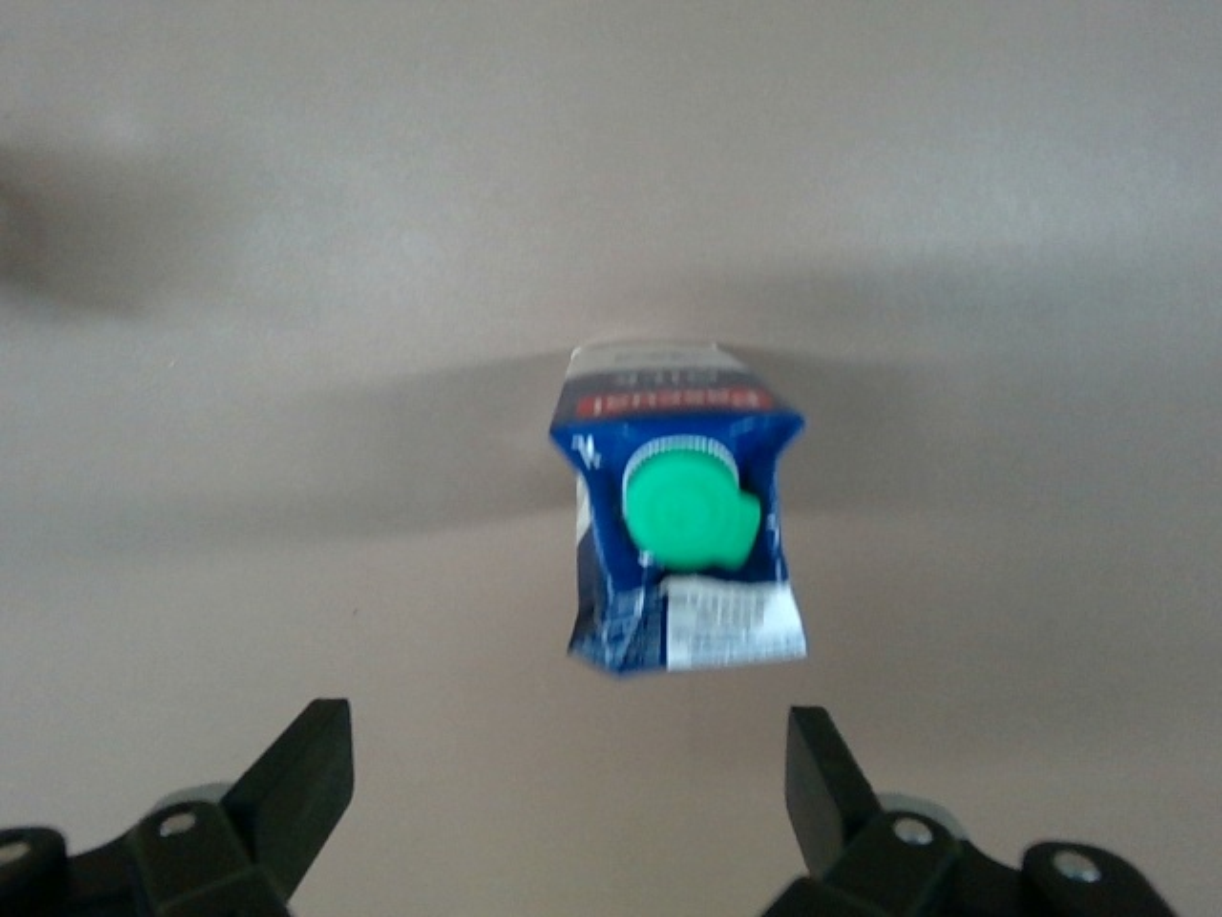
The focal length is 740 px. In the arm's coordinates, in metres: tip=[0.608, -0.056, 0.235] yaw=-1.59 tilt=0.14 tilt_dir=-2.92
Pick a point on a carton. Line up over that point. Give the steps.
Carton: pixel (682, 511)
Spot straight below the gripper: (575, 642)
Offset right in the image ≈ 0.030 m
Offset up in the image ≈ 0.040 m
Image right, in the arm's axes = (cos(yaw), sin(yaw)) = (cos(-1.59), sin(-1.59)) = (-0.019, -1.000)
Image up, in the arm's axes = (-sin(yaw), cos(yaw)) = (1.000, -0.019)
Move = offset right × image right + offset up × image up = 0.030 × (-0.019, -1.000) + 0.040 × (1.000, -0.019) = (0.039, -0.031) m
Goal = tip + move = (0.608, -0.056) + (0.039, -0.031) = (0.647, -0.087) m
Distance to move = √(0.039² + (-0.031)²) = 0.050 m
Lined up to begin with (within 0.02 m)? 0.050 ≥ 0.02, so no
